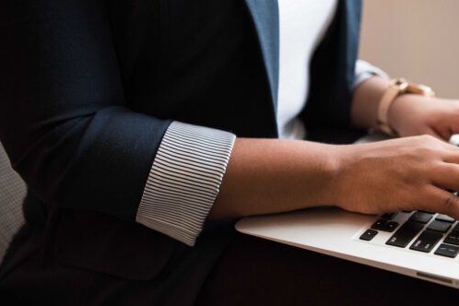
Question: Along the viewing direction, how far away is the striped shirt cuff at [184, 180]? Answer in centimetres. Leave out the unit.
Answer: 77.2

